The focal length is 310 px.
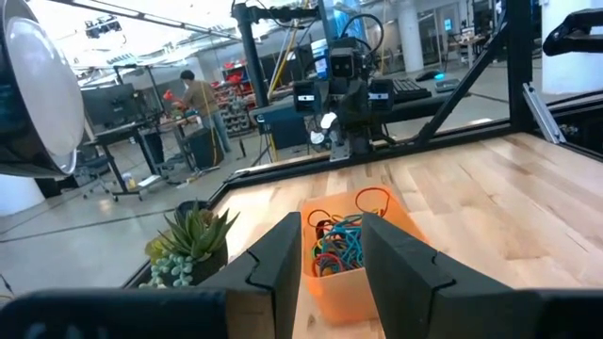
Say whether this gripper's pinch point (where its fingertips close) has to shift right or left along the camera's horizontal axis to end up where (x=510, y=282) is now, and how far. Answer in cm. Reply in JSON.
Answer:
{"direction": "right", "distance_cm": 16.1}

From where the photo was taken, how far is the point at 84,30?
314.6cm

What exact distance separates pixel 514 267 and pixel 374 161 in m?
0.29

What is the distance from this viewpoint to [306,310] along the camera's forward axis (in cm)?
28.2

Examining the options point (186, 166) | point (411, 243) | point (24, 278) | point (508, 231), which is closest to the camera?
point (411, 243)

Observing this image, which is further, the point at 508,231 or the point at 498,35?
the point at 498,35

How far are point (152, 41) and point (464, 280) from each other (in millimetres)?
3985

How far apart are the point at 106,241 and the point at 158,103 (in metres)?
1.70

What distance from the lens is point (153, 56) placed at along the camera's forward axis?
339.3cm

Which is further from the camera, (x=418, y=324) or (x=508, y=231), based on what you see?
(x=508, y=231)

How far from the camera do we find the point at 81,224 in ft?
9.14

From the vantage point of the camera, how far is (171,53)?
3.43 meters

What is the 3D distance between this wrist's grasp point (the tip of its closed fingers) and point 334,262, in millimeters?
204

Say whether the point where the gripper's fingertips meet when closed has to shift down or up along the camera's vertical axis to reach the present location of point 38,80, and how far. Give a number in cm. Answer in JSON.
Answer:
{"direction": "up", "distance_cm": 7.9}

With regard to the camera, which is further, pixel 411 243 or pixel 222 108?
pixel 222 108

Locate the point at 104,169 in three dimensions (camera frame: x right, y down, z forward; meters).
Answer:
(-2.254, -0.026, 3.409)

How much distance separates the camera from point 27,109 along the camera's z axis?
184 mm

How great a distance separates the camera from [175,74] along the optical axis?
3496mm

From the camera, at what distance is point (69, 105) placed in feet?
0.74

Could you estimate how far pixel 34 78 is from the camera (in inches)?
7.56

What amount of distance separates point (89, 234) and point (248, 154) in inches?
62.07

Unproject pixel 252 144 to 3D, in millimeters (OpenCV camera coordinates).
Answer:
(-602, -321, 3531)

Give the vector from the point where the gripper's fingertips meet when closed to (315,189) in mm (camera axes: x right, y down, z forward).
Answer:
(7, 9, 380)

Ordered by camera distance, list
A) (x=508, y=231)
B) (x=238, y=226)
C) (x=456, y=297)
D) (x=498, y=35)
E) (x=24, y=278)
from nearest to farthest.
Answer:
1. (x=456, y=297)
2. (x=508, y=231)
3. (x=238, y=226)
4. (x=498, y=35)
5. (x=24, y=278)

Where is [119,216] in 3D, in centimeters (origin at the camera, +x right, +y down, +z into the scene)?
(-166.9, 39.5, 273.2)

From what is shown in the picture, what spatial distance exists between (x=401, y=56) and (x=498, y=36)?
284.3 cm
